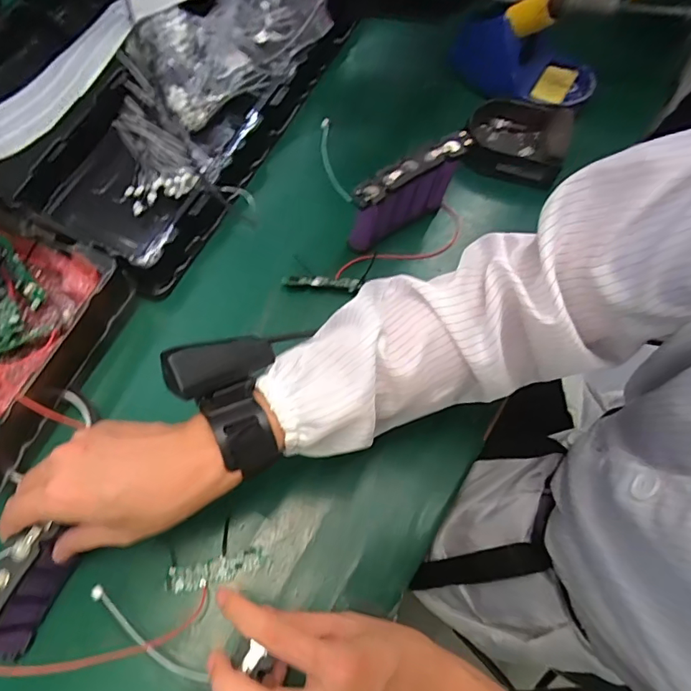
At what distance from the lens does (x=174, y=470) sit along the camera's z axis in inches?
11.16

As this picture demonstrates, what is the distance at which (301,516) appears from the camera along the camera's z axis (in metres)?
0.392

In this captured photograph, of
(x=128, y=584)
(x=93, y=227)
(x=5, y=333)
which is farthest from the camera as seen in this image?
(x=93, y=227)

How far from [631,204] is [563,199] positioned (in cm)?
3.5

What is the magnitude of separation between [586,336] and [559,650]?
15.15 inches

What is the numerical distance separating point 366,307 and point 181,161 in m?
0.327

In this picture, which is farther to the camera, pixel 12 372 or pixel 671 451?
pixel 12 372

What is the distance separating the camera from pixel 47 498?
25.8 centimetres

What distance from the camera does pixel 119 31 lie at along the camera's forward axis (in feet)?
1.895

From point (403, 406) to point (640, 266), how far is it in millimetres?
146

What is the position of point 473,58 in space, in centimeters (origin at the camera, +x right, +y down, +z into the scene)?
(13.4, -31.0, 62.3)

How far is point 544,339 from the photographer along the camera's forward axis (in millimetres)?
343

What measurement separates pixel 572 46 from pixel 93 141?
1.736 feet

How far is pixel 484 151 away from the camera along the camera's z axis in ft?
1.819

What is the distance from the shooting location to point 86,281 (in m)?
0.418

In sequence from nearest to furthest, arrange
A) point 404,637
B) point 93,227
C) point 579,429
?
point 404,637 → point 93,227 → point 579,429

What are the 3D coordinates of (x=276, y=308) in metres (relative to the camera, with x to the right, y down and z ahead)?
(-0.073, -0.035, 0.507)

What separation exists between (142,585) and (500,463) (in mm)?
398

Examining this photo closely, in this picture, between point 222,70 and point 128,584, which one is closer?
point 128,584

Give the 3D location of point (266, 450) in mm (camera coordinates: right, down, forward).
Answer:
(-50, 67, 301)

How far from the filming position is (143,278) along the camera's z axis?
0.459 m

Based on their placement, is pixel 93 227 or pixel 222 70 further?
pixel 222 70

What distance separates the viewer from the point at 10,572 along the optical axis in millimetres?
279
